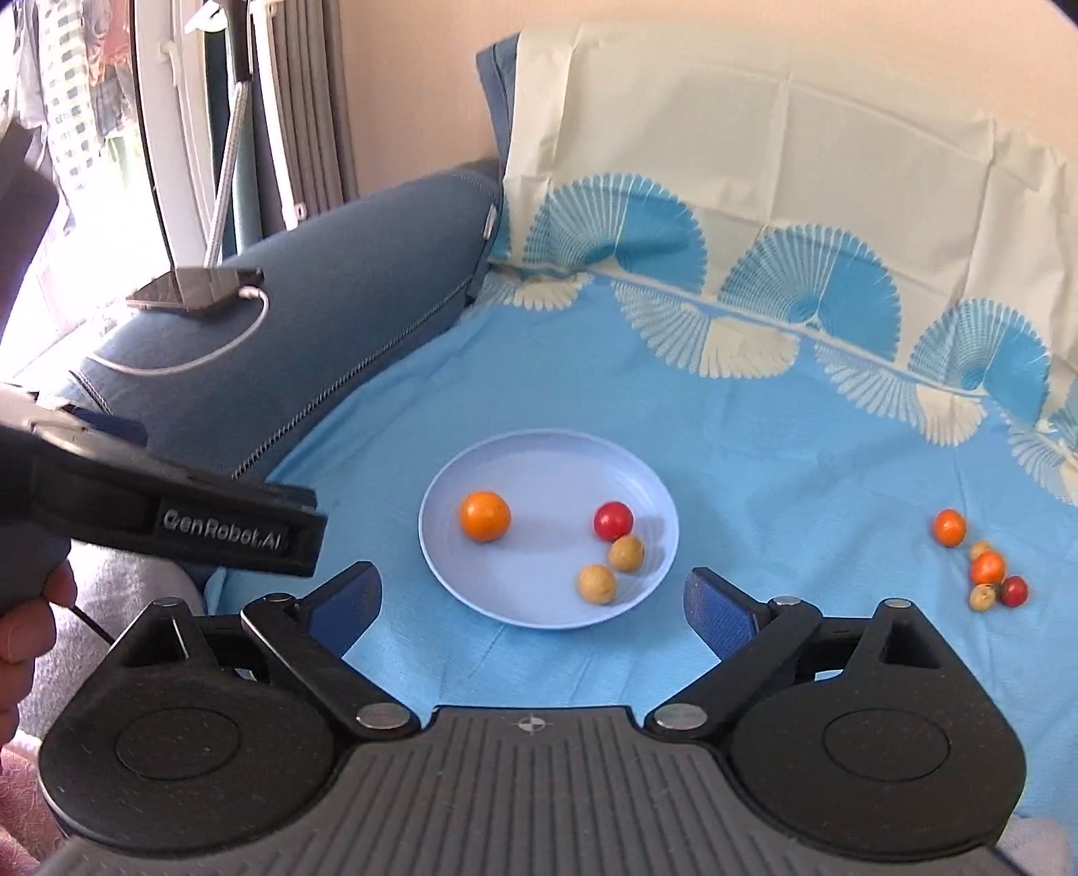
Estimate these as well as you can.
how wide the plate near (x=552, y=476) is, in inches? 7.4 in.
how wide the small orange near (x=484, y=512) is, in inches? 1.5 in.
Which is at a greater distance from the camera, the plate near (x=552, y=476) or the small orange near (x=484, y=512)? The plate.
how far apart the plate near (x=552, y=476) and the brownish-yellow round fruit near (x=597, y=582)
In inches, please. 4.6 in.
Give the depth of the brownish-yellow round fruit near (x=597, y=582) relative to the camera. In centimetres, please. 32.7 cm.
